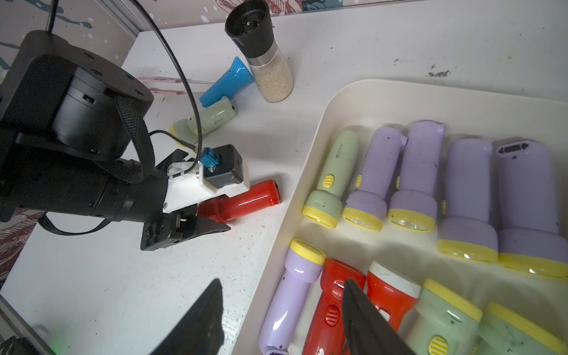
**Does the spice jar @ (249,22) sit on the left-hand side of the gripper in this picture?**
yes

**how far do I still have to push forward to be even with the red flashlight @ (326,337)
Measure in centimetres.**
5 cm

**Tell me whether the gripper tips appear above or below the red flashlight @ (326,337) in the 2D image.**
above

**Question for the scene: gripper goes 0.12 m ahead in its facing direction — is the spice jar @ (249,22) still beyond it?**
yes

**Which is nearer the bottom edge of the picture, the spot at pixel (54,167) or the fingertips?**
the fingertips

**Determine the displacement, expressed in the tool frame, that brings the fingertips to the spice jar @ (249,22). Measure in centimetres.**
left 5 cm, up 14 cm, forward 26 cm

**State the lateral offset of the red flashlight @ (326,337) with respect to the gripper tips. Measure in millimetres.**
right 44 mm

